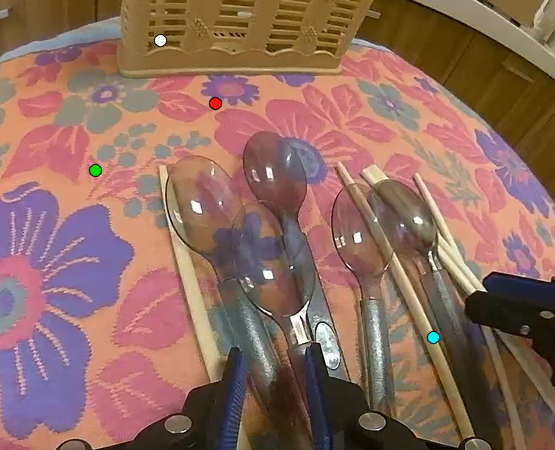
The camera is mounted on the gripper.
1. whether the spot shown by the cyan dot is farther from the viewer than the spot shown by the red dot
no
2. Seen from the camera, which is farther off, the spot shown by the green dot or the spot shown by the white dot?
spot shown by the white dot
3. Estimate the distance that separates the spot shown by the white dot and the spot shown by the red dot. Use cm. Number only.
6.0
